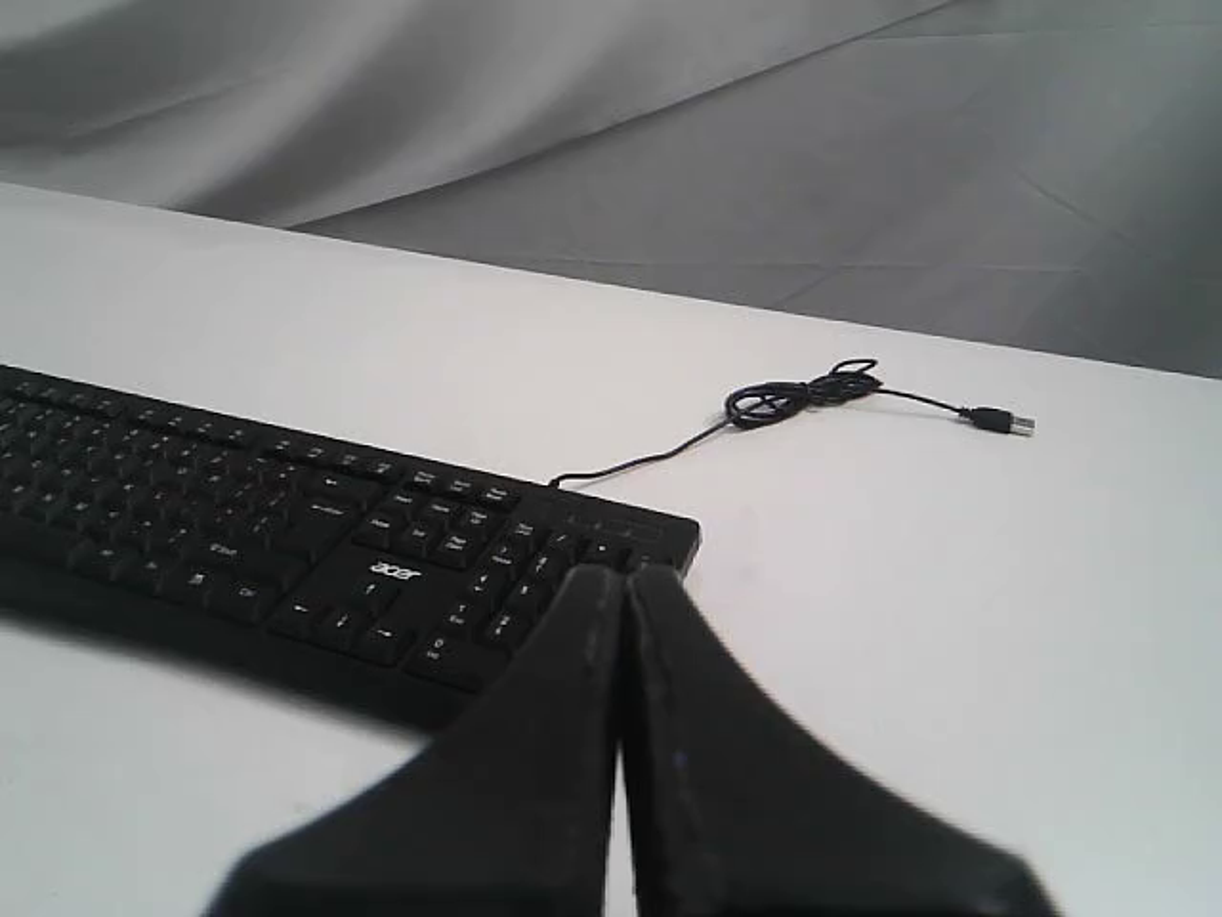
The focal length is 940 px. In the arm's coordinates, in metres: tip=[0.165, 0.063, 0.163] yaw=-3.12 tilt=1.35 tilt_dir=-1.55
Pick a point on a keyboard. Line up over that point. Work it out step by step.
Keyboard: pixel (285, 543)
Where the gripper would land: below the picture
Offset right in the picture ≈ -0.134 m
Offset up in the picture ≈ 0.230 m
Picture right, in the arm's axes = (cos(yaw), sin(yaw)) = (cos(-3.12), sin(-3.12)) = (-1.000, -0.022)
Picture up, in the arm's axes = (-sin(yaw), cos(yaw)) = (0.022, -1.000)
Move = offset right × picture right + offset up × picture up = -0.134 × (-1.000, -0.022) + 0.230 × (0.022, -1.000) = (0.139, -0.227) m
Goal = tip + move = (0.165, 0.063) + (0.139, -0.227) = (0.304, -0.164) m
Distance to move = √(0.139² + (-0.227)²) = 0.266 m
Already lined up (within 0.02 m)? 0.266 ≥ 0.02, so no
